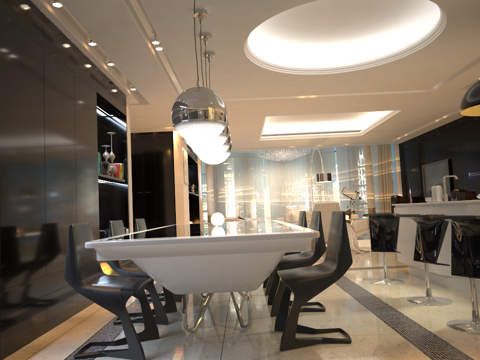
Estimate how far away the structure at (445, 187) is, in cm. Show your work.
Edge pixels: (447, 175), (447, 201)
Actual size ≈ 31.7 cm
Size in the image = 201 − 175 = 26 px
Focal length ≈ 420 px
Depth = focal length × actual size / size in the image = 420 × 31.7 / 26 = 512.1 cm
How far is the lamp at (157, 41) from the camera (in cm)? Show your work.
Edge pixels: (153, 33), (162, 50)
Actual size ≈ 19.9 cm
Size in the image = √((162 − 153)² + (50 − 33)²) = 19 px
Depth = focal length × actual size / size in the image = 420 × 19.9 / 19 = 439.9 cm
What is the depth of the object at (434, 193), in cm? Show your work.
Edge pixels: (433, 185), (434, 201)
Actual size ≈ 20.7 cm
Size in the image = √((434 − 433)² + (201 − 185)²) = 16 px
Depth = focal length × actual size / size in the image = 420 × 20.7 / 16 = 543.4 cm
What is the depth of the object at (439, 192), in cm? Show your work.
Edge pixels: (438, 184), (439, 201)
Actual size ≈ 20.7 cm
Size in the image = √((439 − 438)² + (201 − 184)²) = 17 px
Depth = focal length × actual size / size in the image = 420 × 20.7 / 17 = 511.4 cm
